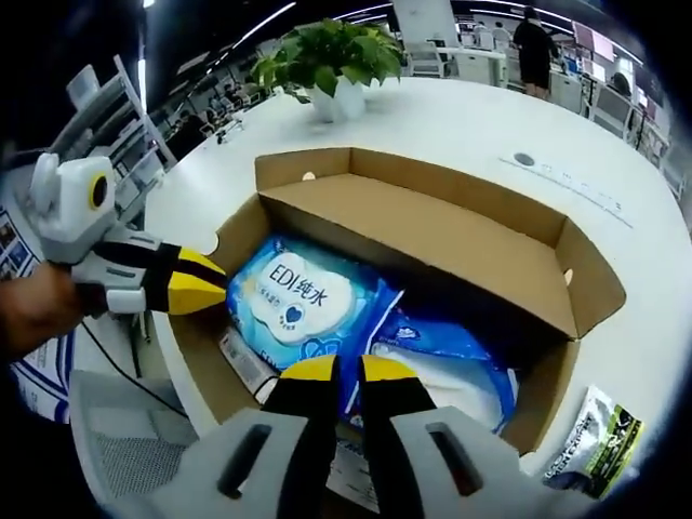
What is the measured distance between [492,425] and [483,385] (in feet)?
0.094

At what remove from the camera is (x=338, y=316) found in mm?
162

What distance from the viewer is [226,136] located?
83.9 cm

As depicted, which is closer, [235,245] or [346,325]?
[346,325]

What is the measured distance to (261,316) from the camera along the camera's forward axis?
188 mm

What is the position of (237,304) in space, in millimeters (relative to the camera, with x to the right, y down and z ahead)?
(-113, 50, 213)

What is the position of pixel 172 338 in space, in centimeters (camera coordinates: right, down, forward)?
(-26.2, 12.5, 25.1)

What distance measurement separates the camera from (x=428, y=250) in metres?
0.133

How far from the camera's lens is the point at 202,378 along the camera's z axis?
12.2 centimetres

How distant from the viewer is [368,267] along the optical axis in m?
0.171

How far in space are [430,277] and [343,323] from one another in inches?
2.76

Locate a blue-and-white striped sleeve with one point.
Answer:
(43, 382)

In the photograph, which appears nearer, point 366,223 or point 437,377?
point 437,377

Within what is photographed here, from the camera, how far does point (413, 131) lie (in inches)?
15.70

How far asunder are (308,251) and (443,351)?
15.0cm

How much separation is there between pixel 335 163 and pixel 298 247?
0.455ft

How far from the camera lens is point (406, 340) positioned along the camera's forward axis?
136 millimetres

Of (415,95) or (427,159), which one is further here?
(415,95)
